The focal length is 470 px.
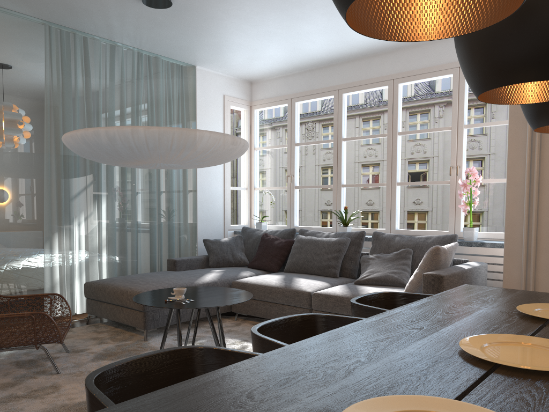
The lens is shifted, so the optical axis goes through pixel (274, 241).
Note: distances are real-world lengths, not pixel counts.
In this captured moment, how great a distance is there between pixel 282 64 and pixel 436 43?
1739 millimetres

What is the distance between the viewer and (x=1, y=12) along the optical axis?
4003mm

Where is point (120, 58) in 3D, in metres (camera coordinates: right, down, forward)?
(-1.58, -1.88, 4.87)

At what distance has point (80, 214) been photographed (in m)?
4.62

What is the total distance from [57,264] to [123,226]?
78 centimetres

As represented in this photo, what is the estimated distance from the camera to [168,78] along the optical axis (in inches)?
210

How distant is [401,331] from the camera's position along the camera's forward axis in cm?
163

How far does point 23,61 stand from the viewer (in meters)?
4.16

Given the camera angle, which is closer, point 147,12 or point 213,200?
point 147,12

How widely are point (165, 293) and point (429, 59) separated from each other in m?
3.48

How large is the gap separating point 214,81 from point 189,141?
9.35ft

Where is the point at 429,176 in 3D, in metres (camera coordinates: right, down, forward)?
(19.25, -8.05, 58.81)

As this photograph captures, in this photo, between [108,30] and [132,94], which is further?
[132,94]

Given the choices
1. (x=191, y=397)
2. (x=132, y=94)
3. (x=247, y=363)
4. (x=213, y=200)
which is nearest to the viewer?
(x=191, y=397)

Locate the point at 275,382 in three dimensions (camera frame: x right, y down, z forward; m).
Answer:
(0.00, 0.34, 1.14)

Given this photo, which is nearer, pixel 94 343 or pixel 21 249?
pixel 94 343

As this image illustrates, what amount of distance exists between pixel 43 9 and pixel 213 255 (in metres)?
2.81

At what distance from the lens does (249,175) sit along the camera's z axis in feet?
21.0

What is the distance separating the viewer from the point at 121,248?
4982 millimetres

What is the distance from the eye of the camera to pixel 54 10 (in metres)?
4.07

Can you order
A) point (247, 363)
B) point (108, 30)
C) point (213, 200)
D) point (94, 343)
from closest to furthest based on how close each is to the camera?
point (247, 363) → point (94, 343) → point (108, 30) → point (213, 200)

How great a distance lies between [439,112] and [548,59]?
6170 cm

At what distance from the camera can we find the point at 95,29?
4502mm
